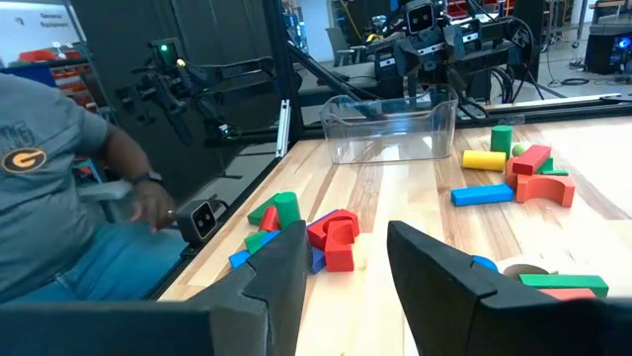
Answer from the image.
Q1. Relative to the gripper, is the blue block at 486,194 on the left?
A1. no

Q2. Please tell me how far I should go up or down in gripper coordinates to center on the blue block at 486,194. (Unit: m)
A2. 0.11 m down

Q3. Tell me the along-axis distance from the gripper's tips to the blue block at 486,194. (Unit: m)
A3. 0.30 m

